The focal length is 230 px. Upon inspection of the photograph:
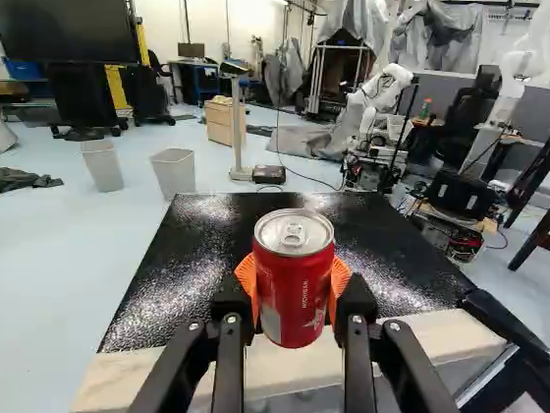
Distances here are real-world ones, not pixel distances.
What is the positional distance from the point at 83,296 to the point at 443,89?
367.3 cm

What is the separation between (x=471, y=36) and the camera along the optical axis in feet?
9.463

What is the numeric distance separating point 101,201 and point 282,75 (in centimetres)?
694.1

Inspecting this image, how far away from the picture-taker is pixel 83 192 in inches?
86.59

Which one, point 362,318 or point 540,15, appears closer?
point 362,318

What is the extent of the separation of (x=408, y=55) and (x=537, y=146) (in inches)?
70.70

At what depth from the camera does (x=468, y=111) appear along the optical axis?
6.086 ft

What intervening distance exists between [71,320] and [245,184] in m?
1.679

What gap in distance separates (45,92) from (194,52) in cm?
303.1

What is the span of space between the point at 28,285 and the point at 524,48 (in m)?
2.984

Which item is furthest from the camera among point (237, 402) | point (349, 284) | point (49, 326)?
point (49, 326)

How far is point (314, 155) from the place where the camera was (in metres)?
3.311

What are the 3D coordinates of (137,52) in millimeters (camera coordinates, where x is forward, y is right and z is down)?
(3173, -1696, -1904)

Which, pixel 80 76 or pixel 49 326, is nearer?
pixel 49 326

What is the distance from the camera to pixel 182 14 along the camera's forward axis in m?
5.852

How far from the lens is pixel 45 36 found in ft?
9.525

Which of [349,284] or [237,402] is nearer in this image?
[237,402]

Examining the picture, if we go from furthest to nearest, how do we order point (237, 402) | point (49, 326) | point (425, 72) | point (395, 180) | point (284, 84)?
point (284, 84) > point (425, 72) > point (395, 180) > point (49, 326) > point (237, 402)

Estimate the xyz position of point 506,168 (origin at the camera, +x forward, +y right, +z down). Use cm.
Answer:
(236.6, 254.2, -42.3)

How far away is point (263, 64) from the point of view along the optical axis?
7.028 metres

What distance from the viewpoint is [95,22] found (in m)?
2.916

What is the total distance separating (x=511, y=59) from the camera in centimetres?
123.1

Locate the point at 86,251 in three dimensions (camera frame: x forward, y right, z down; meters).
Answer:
(1.525, -1.161, 0.281)
